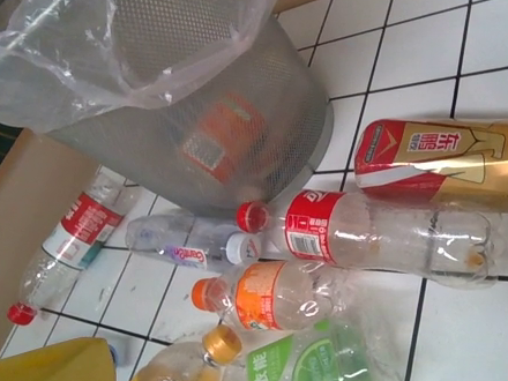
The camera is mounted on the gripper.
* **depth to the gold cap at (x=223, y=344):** 378 millimetres
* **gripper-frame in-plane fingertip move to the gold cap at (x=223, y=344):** left: 67 millimetres, down: 211 millimetres
